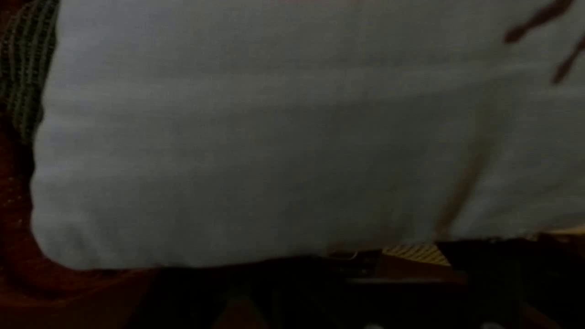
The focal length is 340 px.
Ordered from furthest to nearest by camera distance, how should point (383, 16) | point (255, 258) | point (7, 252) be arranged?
point (7, 252) > point (255, 258) > point (383, 16)

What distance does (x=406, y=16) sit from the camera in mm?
72

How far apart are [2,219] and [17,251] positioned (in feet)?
0.059

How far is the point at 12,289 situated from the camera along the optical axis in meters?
0.178

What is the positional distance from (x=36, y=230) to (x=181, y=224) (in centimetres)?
4.3

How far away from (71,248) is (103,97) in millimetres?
43

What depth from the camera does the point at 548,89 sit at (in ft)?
0.242

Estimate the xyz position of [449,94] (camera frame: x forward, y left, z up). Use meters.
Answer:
(0.072, -0.033, 0.016)

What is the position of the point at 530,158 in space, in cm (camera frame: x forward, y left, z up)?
(7.9, -5.5, 0.2)

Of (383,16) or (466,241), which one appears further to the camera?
(466,241)

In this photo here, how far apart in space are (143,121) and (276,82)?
3.5cm

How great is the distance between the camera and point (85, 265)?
3.74 inches

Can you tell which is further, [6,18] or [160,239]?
[6,18]

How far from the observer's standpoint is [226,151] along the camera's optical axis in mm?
80

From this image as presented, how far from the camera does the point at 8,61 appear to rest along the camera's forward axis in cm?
16.8

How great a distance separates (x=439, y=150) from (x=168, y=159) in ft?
0.212

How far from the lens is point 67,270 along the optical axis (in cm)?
18.4

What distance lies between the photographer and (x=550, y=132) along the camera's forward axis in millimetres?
76

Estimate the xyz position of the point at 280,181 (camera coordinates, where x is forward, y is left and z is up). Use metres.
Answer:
(0.081, 0.004, -0.003)

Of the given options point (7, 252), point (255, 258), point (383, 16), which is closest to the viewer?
point (383, 16)

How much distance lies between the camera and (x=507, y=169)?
81 mm

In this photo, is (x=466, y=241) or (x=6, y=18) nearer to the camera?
(x=466, y=241)

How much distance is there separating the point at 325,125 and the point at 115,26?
0.057 m
